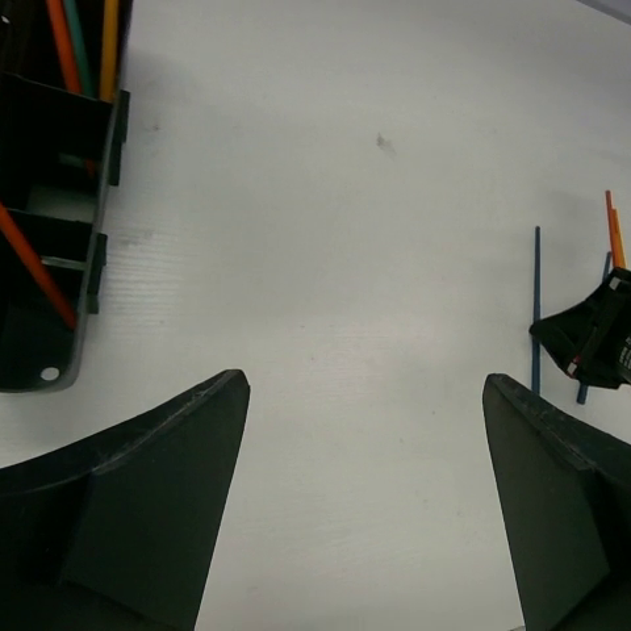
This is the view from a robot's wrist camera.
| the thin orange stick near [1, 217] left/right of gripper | Left |
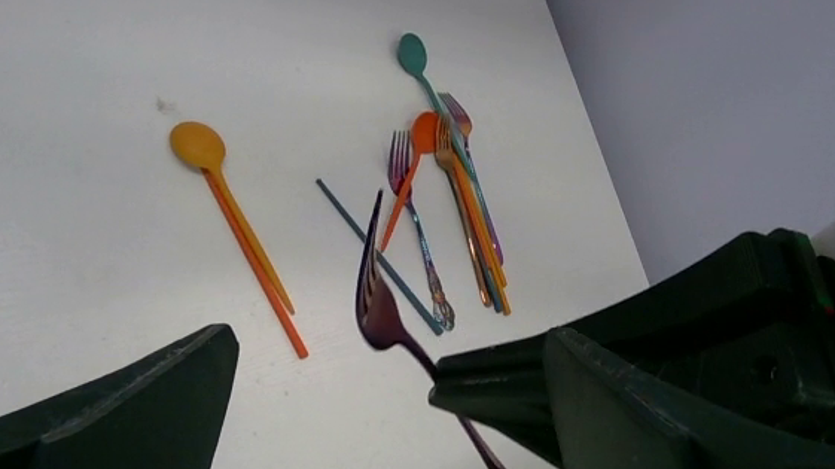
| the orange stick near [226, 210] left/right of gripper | Left |
